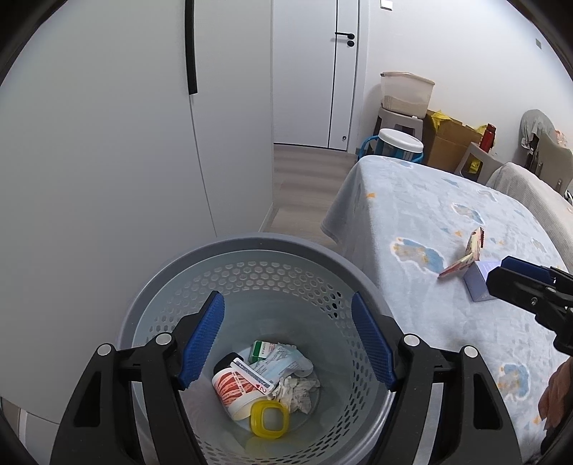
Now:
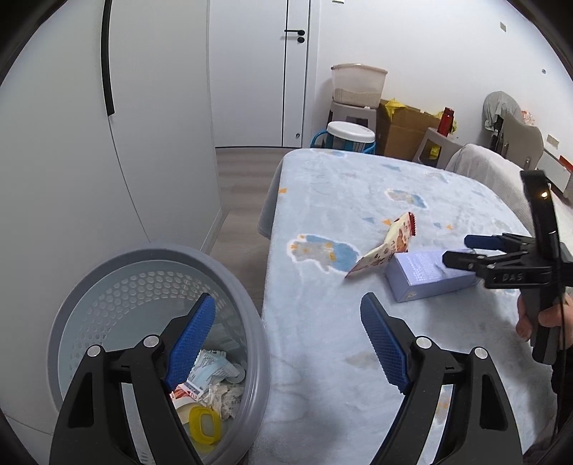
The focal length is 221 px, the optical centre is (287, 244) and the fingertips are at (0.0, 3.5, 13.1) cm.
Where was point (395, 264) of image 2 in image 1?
[475, 270]
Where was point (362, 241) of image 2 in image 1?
[444, 248]
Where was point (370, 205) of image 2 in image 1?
[443, 216]
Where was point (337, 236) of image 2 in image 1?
[426, 242]
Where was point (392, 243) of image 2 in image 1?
[475, 252]
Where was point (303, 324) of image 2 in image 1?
[415, 315]
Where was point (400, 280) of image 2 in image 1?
[478, 283]
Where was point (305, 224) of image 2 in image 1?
[399, 229]
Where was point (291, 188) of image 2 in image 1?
[378, 193]
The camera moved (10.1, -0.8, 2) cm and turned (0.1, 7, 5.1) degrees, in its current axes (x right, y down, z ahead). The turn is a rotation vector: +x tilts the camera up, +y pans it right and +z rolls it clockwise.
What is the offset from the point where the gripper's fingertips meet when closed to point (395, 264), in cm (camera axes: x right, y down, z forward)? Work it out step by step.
In image 1: (475, 270)
Lens distortion: too large to triangulate
Depth ≈ 21.3 cm
Right of the camera ≈ 11.3 cm
Down from the camera ≈ 2.1 cm
From the fingertips = (right, down, depth) − fingertips = (11.3, 2.1, 21.3) − (0.0, 3.5, 13.1) = (11.3, -1.4, 8.2) cm
Would the fingertips close on that exact spot? no
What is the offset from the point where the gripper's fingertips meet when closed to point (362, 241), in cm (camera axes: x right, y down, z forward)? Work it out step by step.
In image 1: (444, 248)
Lens distortion: too large to triangulate
Depth ≈ 27.4 cm
Right of the camera ≈ 9.6 cm
Down from the camera ≈ -0.4 cm
From the fingertips = (right, down, depth) − fingertips = (9.6, -0.4, 27.4) − (0.0, 3.5, 13.1) = (9.6, -3.9, 14.3) cm
Would the fingertips close on that exact spot? no
